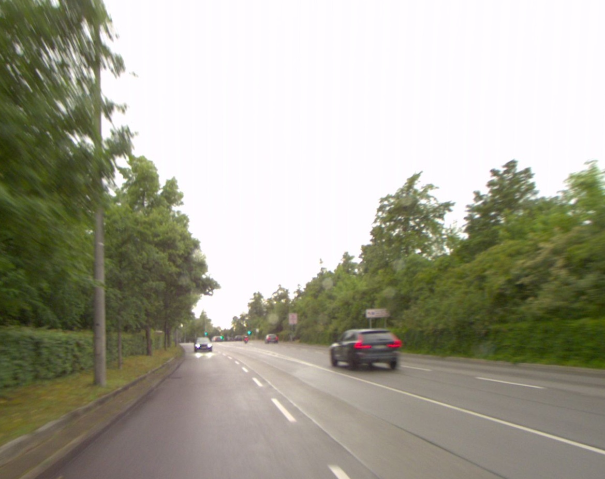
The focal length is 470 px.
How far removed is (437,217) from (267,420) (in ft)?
113

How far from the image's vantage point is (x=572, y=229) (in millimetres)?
22154

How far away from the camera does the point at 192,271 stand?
26.4m

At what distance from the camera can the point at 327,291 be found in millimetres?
57650

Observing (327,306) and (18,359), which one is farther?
(327,306)

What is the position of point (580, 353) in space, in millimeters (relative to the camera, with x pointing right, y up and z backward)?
(8701, -3804, -16731)

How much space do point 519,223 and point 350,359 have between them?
501 inches

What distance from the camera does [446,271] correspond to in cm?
3203

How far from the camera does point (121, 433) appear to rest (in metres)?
7.56

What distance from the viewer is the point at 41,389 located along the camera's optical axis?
367 inches

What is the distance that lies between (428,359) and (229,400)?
1625 centimetres

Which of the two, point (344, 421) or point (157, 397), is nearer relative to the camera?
point (344, 421)

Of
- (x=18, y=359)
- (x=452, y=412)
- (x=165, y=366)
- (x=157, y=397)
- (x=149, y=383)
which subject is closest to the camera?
(x=18, y=359)

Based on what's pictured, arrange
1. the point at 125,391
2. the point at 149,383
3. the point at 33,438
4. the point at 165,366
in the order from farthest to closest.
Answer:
the point at 165,366 > the point at 149,383 > the point at 125,391 > the point at 33,438

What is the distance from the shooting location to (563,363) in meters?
17.1

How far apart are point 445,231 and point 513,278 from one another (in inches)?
498

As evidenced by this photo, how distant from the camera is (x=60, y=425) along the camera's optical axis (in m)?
6.59

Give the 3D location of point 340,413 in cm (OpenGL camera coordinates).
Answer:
(73, -356, -950)

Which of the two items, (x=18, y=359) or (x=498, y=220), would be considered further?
(x=498, y=220)

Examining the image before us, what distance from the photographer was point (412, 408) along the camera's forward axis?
9923 millimetres

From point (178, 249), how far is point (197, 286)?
2862mm

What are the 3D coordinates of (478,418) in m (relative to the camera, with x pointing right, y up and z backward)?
(3.16, -3.30, -8.93)

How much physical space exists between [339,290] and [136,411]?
46886mm
